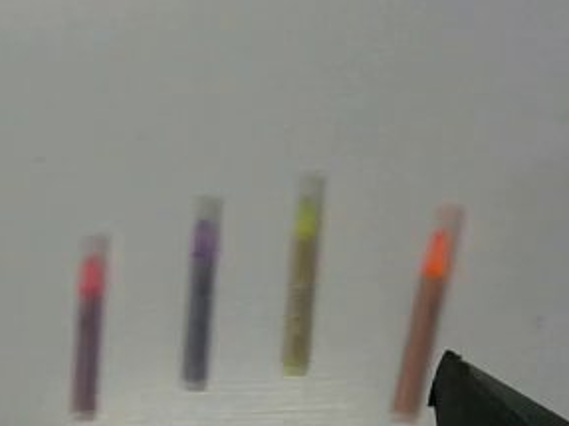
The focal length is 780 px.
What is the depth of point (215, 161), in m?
0.50
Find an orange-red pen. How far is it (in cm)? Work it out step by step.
Location: (411, 381)
Endpoints: (404, 418), (449, 207)
Size in the image = sqrt((449 - 404)**2 + (418 - 207)**2) = 216 px
True size ~ 12.0 cm
Distance = focal length * true size / size in the image = 780 * 12.0 / 216 = 43.3 cm
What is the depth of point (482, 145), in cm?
43.6
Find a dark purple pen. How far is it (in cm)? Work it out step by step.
Location: (205, 252)
Endpoints: (192, 387), (209, 197)
Size in the image = sqrt((209 - 192)**2 + (387 - 197)**2) = 191 px
True size ~ 11.9 cm
Distance = focal length * true size / size in the image = 780 * 11.9 / 191 = 48.6 cm
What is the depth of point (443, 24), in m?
0.46
